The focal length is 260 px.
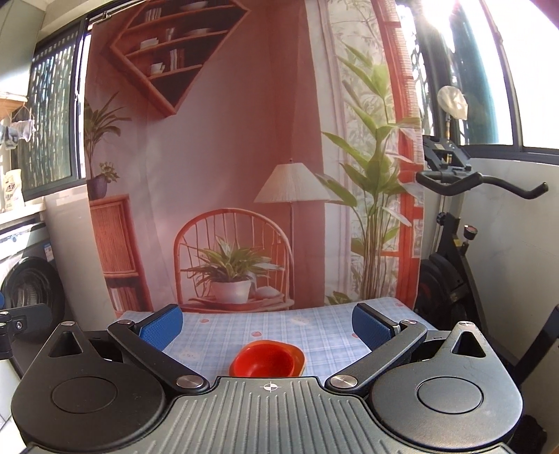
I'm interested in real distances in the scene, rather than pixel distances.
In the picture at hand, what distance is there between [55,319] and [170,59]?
4.889ft

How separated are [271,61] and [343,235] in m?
0.628

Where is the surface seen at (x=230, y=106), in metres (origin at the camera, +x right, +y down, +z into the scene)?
(-0.117, -0.427, 0.732)

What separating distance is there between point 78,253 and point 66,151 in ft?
2.172

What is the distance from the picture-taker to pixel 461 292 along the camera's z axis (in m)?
0.732

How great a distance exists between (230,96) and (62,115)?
1.449m

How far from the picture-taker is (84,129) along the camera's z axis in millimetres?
734

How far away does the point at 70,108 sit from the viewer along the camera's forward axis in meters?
1.115

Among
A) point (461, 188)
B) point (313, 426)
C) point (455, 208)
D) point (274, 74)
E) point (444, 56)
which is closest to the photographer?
point (313, 426)

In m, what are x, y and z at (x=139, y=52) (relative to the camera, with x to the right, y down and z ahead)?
(-0.458, -0.681, 0.660)

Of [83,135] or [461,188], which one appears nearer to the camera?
[461,188]

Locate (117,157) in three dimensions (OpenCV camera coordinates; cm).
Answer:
(-52.3, -29.9, 76.7)

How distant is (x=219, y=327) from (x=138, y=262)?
1.302ft

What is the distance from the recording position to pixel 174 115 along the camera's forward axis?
73.6 cm

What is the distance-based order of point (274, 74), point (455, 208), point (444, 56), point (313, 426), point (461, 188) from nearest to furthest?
point (313, 426)
point (461, 188)
point (274, 74)
point (455, 208)
point (444, 56)

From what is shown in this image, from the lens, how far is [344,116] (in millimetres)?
743

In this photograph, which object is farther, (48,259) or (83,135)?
(48,259)

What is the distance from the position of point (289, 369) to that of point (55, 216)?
1582 mm

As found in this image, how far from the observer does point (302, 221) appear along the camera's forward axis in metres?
0.841

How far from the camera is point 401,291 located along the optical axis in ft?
2.968

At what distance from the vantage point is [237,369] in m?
0.472

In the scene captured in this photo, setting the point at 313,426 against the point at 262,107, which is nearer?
the point at 313,426

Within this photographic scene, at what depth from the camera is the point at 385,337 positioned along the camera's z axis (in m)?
0.092
